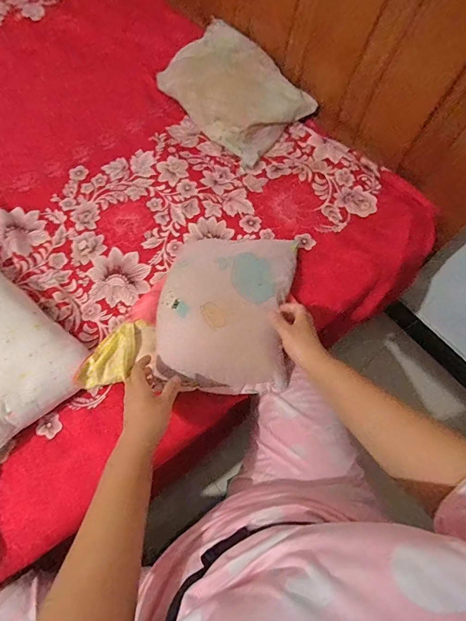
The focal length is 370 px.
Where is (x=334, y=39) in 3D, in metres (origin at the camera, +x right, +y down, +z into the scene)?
(0.213, -0.573, 0.791)

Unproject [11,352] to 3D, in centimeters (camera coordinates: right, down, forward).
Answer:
(-34.3, 6.5, 56.3)

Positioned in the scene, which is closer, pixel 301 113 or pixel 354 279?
pixel 354 279

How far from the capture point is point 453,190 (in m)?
0.906

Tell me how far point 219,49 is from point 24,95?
1.642ft

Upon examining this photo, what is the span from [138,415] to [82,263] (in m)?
0.398

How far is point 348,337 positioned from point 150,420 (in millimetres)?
948

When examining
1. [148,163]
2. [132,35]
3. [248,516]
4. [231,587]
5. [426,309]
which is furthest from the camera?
[426,309]

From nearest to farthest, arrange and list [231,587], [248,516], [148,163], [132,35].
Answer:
[231,587] → [248,516] → [148,163] → [132,35]

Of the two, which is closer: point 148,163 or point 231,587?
point 231,587

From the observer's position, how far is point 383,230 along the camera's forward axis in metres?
0.795

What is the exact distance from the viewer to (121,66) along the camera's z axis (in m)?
0.946

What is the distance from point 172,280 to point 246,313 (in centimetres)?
14.2

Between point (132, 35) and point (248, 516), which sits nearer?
point (248, 516)

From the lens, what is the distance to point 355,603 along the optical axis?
0.830ft

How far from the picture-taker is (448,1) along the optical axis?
0.622 meters

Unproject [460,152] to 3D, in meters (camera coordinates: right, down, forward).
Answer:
(0.499, -0.348, 0.835)

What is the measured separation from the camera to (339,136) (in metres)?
0.895

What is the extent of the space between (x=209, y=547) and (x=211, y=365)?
10.06 inches

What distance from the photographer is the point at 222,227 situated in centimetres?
78.0

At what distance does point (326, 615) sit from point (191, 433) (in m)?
0.387

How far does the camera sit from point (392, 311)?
1219 millimetres

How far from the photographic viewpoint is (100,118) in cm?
89.9
